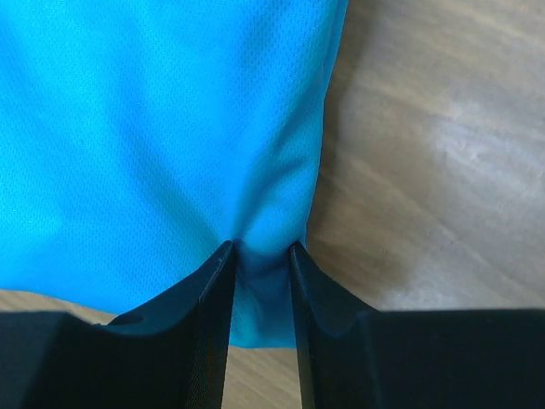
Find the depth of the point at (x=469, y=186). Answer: The depth is 0.127 metres.
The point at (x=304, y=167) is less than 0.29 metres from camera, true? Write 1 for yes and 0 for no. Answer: 1
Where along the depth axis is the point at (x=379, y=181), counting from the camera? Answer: Around 0.135 metres.
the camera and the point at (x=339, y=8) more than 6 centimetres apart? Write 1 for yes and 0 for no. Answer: 1
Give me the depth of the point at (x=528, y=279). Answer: Somewhere near 0.129 metres.
